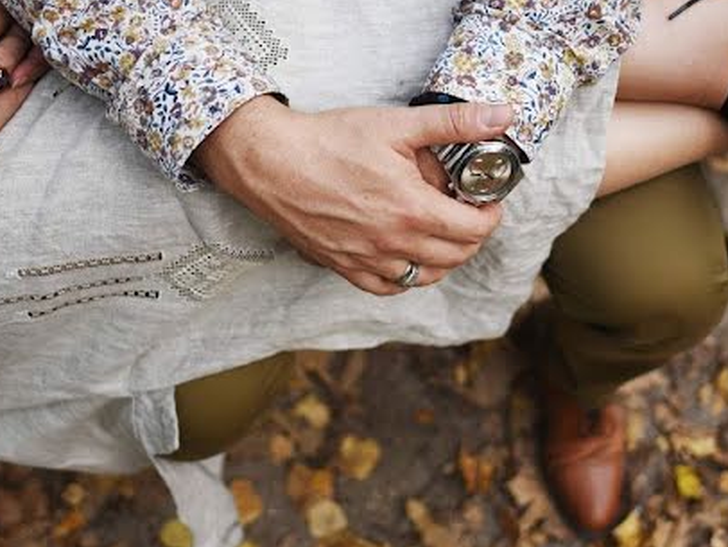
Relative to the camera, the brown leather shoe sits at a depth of 100.0 centimeters.
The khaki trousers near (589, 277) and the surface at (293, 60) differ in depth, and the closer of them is the surface at (293, 60).
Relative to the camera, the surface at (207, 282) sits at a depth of 68.8 centimeters.
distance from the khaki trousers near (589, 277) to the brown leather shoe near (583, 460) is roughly 26.6 centimeters
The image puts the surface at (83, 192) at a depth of 64.7 centimeters.
